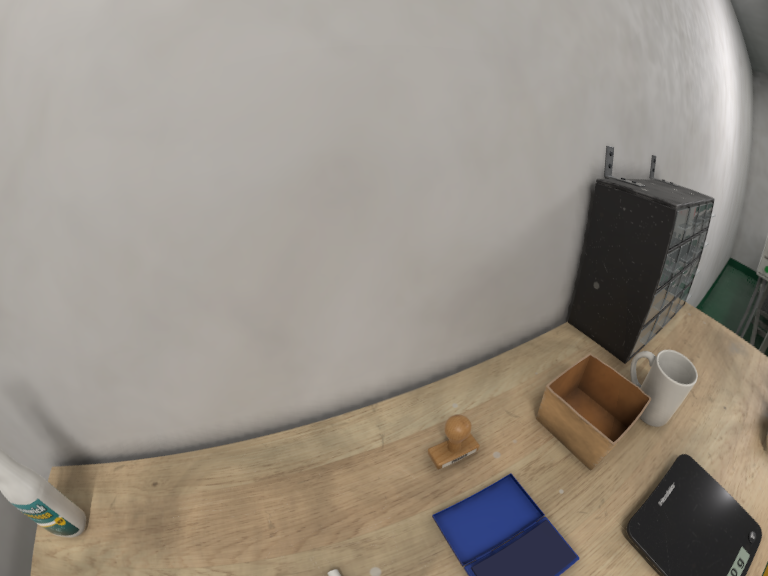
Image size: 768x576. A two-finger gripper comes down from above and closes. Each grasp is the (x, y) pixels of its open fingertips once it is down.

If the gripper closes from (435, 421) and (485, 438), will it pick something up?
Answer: Yes

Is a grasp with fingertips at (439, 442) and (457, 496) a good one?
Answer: No

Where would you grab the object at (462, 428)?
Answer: [[448, 413], [466, 461]]

